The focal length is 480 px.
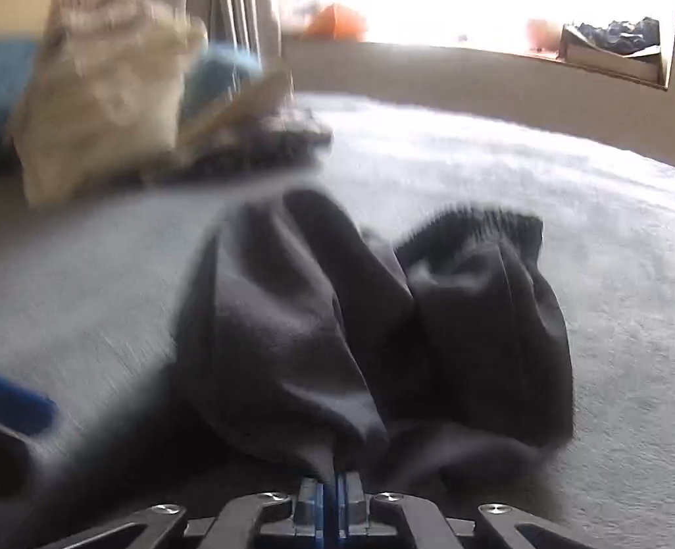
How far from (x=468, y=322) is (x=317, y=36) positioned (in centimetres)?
177.9

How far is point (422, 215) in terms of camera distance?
0.42m

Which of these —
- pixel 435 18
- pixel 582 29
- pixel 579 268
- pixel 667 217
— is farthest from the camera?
pixel 435 18

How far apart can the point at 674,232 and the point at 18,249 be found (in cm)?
67.0

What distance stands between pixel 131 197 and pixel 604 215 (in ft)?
1.66

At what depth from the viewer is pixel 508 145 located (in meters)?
0.69

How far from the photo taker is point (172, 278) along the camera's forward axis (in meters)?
0.34

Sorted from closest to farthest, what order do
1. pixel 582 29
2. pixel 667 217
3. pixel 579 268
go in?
pixel 579 268
pixel 667 217
pixel 582 29

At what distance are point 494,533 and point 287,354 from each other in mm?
85

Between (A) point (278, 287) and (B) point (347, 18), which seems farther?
(B) point (347, 18)

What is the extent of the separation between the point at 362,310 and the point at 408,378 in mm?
30

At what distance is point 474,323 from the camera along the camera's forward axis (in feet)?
0.55

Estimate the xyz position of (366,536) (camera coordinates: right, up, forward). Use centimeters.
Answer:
(0.6, -4.9, 8.3)

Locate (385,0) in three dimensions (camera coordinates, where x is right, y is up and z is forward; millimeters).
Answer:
(203, 1195, 1875)

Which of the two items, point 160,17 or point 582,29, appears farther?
point 582,29

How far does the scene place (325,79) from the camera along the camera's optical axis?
170.1cm

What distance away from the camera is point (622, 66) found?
130.5 centimetres

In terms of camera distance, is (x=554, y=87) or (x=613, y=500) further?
(x=554, y=87)

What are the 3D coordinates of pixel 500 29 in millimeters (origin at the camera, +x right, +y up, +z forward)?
(635, 997, 1702)

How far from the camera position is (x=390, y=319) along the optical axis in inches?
6.89

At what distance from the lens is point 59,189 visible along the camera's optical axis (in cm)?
55.2

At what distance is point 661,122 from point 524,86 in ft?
1.52

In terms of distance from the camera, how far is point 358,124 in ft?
2.56
